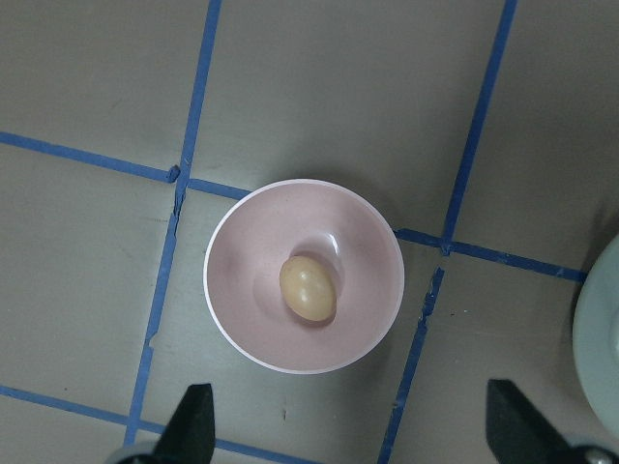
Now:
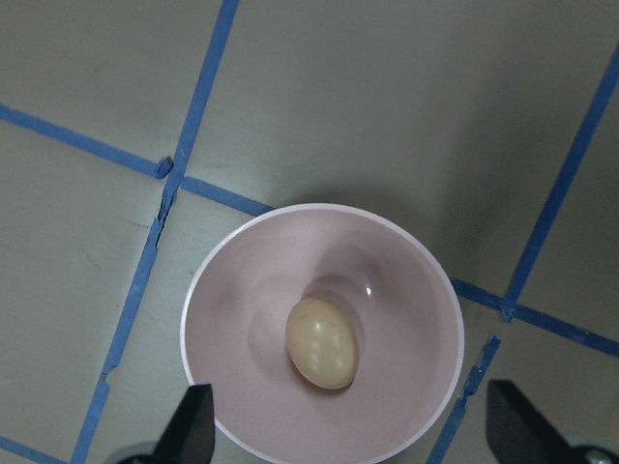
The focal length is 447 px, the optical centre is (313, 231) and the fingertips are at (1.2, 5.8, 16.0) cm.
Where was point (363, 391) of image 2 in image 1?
[339, 329]
